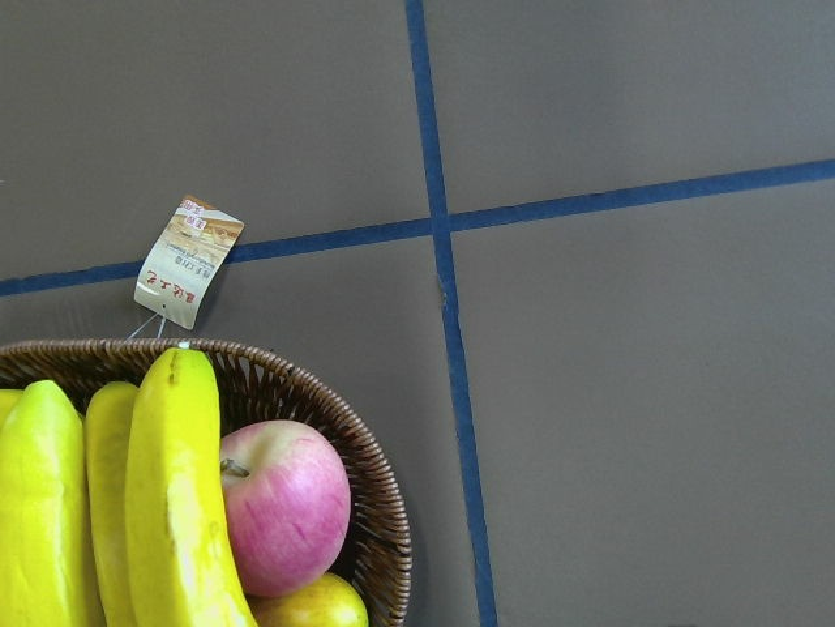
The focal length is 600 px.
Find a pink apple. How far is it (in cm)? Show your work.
Position in the image: (285, 480)
Edge pixels: (278, 419), (298, 588)
Size in the image = √((298 − 278)² + (588 − 419)²) = 170 px
Physical size ≈ 8.1 cm
Depth = focal length × physical size ÷ size in the image = 600 × 8.1 ÷ 170 = 28.6 cm
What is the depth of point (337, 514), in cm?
29.1
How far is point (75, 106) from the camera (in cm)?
37.5
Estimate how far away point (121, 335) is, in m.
0.374
